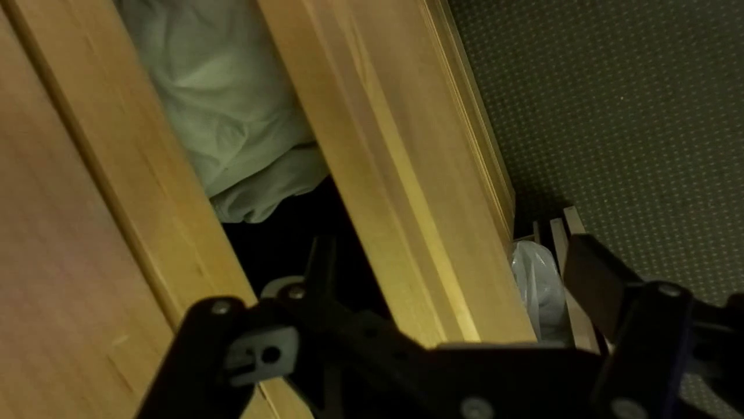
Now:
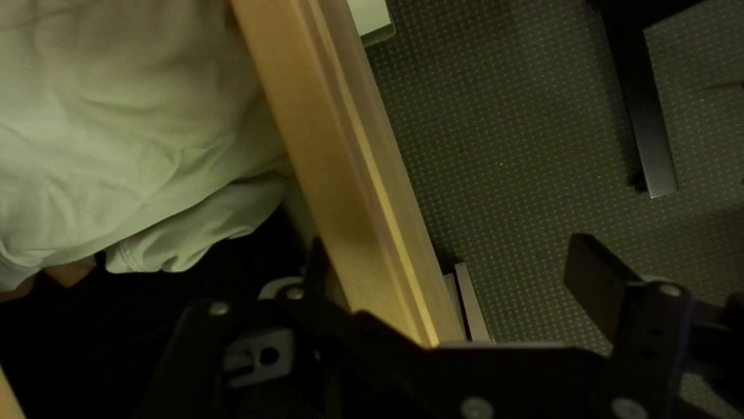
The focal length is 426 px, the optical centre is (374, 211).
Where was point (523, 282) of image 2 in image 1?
[642, 228]
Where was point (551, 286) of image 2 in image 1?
[676, 233]
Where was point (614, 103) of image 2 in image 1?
out of view
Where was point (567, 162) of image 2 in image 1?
[706, 91]
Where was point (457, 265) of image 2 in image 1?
[566, 209]
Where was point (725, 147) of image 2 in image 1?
out of view
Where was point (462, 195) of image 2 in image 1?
[573, 135]
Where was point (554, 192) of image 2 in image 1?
[686, 127]
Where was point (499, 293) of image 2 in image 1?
[612, 239]
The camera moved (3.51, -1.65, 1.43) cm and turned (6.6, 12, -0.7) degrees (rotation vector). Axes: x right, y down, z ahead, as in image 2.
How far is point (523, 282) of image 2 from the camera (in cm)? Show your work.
Same point in image 1: (642, 228)
Lens distortion: small
With the camera's turn undone = (642, 228) rotated by (-6.6, -12, 0.7) degrees = (532, 276)
Shift in x = 532 - 523 = 9 px, too small to triangulate
Depth: about 140.5 cm
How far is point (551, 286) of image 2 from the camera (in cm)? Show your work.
Same point in image 1: (676, 233)
Lens distortion: small
With the camera's turn undone = (676, 233) rotated by (-6.6, -12, 0.7) degrees = (560, 280)
Shift in x = 560 - 551 = 9 px, too small to triangulate
Depth: about 139.6 cm
